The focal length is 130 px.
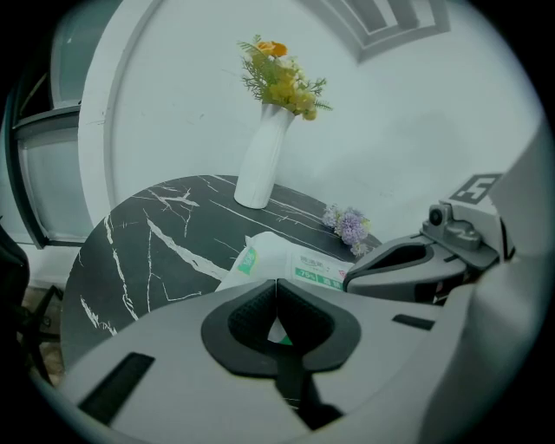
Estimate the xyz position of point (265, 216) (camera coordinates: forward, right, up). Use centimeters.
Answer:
(31.6, -2.7, 0.8)

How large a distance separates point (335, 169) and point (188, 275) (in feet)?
2.49

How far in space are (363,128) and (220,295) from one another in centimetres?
81.9

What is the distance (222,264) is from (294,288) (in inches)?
4.52

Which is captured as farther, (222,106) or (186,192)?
(222,106)

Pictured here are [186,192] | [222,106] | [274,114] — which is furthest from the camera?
[222,106]

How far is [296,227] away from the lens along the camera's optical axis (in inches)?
12.56

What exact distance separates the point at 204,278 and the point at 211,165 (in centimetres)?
44.9

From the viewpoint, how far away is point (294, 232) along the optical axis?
294mm

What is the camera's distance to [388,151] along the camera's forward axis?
43.9 centimetres

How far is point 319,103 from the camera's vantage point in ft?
0.84

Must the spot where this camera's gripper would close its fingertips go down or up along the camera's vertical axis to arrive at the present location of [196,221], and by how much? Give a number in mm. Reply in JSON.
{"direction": "up", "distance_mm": 50}

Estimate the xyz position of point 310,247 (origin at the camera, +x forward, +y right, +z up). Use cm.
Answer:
(26.6, 7.0, -5.9)

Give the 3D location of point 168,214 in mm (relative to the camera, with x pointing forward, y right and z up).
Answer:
(195, -194, 9)

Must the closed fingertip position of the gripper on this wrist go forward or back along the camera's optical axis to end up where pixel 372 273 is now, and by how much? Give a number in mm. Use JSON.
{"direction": "back", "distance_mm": 20}

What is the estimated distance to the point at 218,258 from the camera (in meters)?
0.17

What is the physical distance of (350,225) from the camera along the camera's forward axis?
0.33m

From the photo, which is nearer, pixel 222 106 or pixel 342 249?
pixel 342 249

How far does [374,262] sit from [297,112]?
0.31m

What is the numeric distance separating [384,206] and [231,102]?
0.73 metres

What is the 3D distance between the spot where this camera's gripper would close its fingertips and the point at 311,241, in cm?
19.3

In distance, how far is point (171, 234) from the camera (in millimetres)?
165

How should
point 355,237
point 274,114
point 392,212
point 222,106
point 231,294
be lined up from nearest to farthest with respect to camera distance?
point 231,294 → point 274,114 → point 355,237 → point 222,106 → point 392,212

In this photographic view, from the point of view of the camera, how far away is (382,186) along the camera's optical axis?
0.48 meters

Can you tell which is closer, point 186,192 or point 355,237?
point 186,192

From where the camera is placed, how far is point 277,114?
0.754 ft

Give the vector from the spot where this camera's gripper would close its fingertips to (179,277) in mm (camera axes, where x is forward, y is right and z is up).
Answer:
(12, -120, -12)
